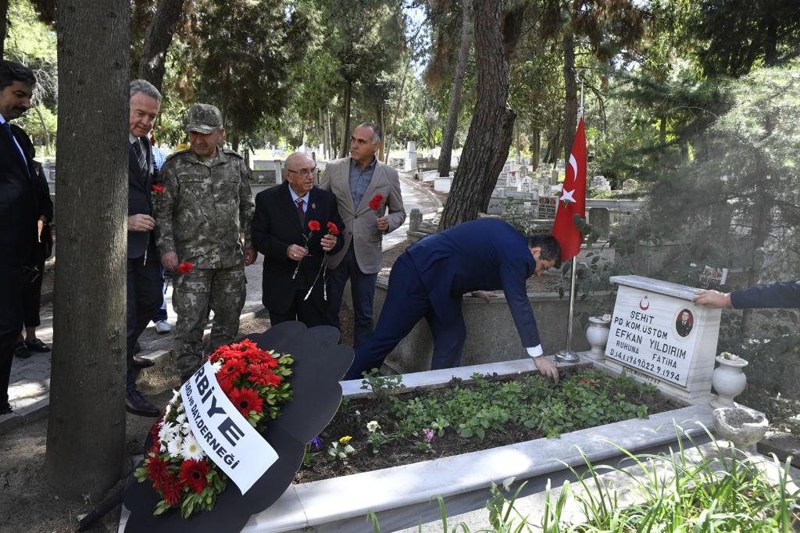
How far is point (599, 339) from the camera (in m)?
4.184
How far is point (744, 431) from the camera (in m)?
2.887
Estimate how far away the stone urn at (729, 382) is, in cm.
334.0
